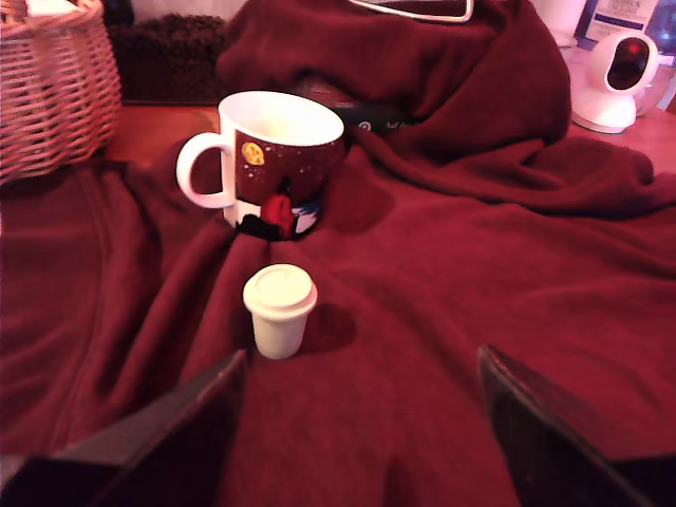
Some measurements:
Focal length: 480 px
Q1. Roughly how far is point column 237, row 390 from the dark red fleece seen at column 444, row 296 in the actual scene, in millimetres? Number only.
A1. 210

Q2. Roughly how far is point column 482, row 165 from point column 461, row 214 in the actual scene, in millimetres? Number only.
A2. 71

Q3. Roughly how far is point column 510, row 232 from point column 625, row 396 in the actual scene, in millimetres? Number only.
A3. 158

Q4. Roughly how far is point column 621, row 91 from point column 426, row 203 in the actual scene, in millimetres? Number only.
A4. 376

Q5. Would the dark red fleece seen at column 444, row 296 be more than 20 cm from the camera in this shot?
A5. Yes.

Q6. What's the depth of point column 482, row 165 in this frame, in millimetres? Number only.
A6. 439

